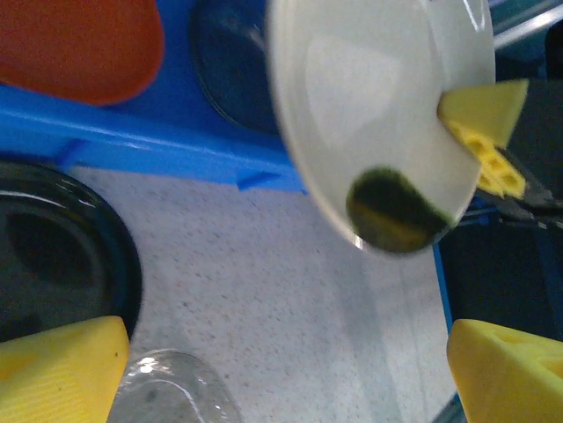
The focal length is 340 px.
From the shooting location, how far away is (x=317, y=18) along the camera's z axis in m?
0.12

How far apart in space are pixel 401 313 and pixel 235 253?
34.9cm

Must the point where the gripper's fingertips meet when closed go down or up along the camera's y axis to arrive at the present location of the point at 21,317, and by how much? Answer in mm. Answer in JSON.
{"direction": "down", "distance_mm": 27}

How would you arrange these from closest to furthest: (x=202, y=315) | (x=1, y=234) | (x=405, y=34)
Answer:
(x=405, y=34)
(x=1, y=234)
(x=202, y=315)

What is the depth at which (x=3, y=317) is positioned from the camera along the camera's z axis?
0.19 metres

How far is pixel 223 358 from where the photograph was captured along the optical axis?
0.29 metres

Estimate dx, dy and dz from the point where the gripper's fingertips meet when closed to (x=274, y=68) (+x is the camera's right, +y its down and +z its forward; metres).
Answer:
(-0.003, -0.075, 0.004)

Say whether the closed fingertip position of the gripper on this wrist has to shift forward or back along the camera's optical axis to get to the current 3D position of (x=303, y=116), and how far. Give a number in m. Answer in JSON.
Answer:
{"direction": "forward", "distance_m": 0.022}

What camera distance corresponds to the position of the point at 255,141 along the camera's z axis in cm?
35.8

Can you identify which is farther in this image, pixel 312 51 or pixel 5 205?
pixel 5 205

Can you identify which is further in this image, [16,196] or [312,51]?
[16,196]

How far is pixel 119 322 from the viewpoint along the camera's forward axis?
92 millimetres

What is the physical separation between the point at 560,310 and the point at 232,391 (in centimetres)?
63.4

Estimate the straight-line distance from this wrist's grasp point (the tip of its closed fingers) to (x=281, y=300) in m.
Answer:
0.27

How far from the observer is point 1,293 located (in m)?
0.19

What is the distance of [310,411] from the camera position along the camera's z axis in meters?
0.36

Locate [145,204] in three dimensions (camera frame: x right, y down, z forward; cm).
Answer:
(-10.6, -0.5, 26.7)

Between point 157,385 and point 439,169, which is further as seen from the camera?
point 157,385

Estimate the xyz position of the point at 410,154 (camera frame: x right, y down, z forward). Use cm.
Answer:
(6.2, -2.7, 16.5)

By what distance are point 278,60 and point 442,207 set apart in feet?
0.37

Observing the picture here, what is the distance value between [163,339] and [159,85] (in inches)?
8.14

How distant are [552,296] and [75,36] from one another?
0.80m

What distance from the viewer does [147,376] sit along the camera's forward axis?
9.55 inches

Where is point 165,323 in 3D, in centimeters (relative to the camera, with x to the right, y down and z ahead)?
(-8.8, 8.6, 26.1)

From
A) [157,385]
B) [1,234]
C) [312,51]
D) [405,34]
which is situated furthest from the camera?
[157,385]

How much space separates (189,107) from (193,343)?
202 millimetres

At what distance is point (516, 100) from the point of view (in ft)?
0.53
